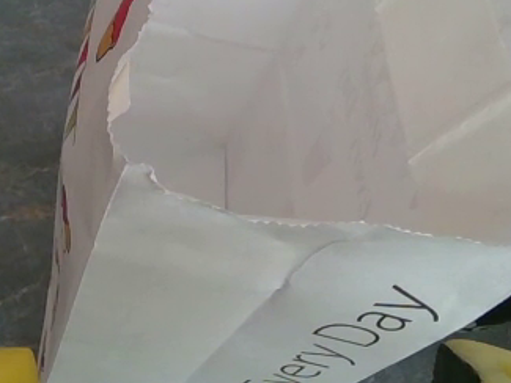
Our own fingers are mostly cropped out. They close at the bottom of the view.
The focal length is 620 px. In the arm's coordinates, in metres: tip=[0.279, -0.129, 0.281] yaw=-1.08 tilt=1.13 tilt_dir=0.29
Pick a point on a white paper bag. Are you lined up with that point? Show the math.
White paper bag: at (326, 83)
Where the gripper would land if it went straight down: below the picture
Offset right in the picture: about 0.090 m
Offset up in the picture: about 0.175 m
Picture right, in the arm's axes = (cos(yaw), sin(yaw)) = (cos(-1.08), sin(-1.08)) = (0.471, -0.882)
Picture up, in the arm's axes = (-sin(yaw), cos(yaw)) = (0.882, 0.471)
Move = offset right * picture right + offset up * picture up = 0.090 * (0.471, -0.882) + 0.175 * (0.882, 0.471) = (0.197, 0.003) m
Target = tip + move = (0.279, -0.129) + (0.197, 0.003) = (0.476, -0.126) m
Length of the move = sqrt(0.197^2 + 0.003^2) = 0.197 m
Lined up (within 0.02 m)? 0.197 >= 0.02, so no
